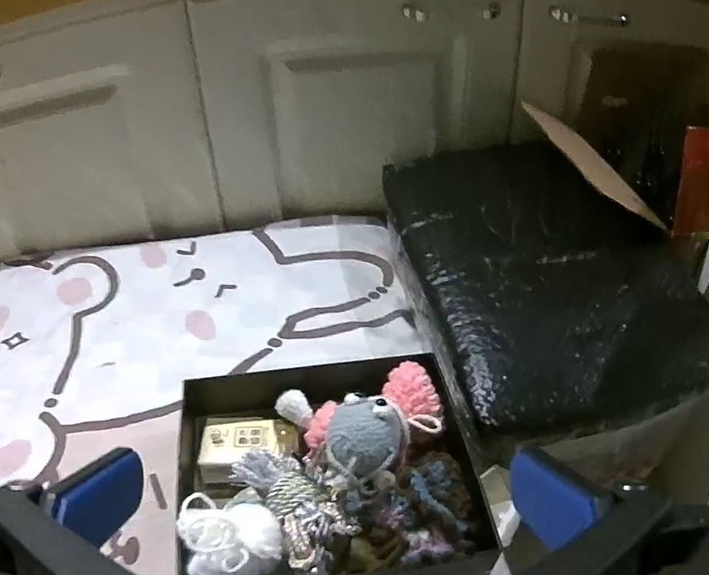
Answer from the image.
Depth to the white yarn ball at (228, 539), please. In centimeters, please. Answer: Around 30.2cm.
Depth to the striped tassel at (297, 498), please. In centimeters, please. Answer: Around 34.6cm.
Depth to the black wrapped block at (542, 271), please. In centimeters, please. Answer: Around 47.6cm.
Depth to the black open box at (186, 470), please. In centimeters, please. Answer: Around 37.0cm.
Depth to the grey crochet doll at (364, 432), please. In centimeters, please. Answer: Around 35.3cm.
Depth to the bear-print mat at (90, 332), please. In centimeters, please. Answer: Around 54.9cm.
